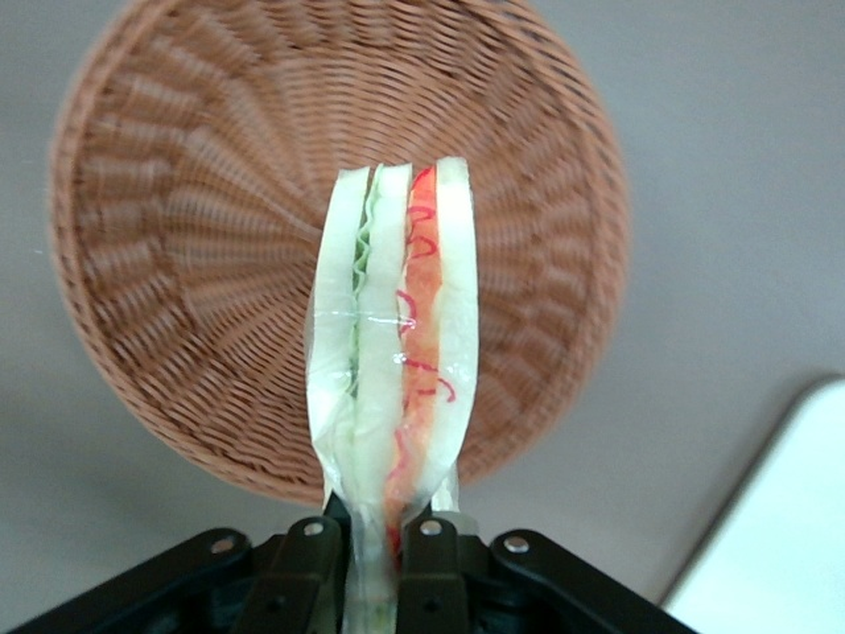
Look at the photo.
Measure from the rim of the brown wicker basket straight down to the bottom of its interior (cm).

4.9

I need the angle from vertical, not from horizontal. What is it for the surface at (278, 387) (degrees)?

82

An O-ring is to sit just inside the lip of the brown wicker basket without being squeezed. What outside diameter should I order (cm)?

27.6

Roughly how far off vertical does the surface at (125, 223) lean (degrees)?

30

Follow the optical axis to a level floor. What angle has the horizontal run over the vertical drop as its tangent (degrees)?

16

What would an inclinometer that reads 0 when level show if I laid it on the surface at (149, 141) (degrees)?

59

